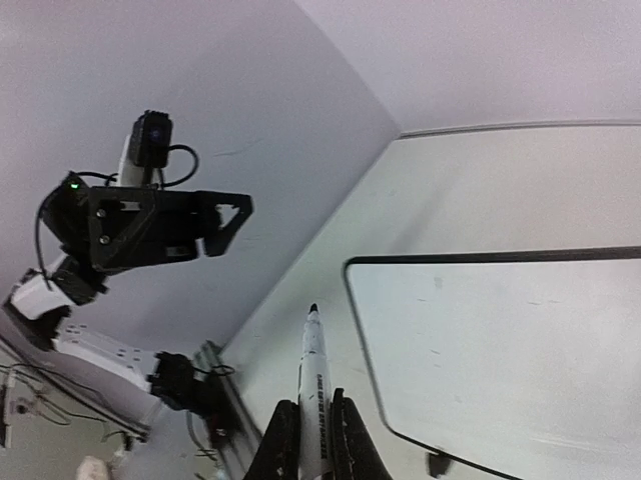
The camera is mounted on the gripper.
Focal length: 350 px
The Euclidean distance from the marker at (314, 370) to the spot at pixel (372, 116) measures 0.893 meters.
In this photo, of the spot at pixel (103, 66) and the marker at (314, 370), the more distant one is the spot at pixel (103, 66).
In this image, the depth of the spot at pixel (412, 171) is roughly 0.718 meters.
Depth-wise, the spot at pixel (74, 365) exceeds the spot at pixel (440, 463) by 0.359 meters.
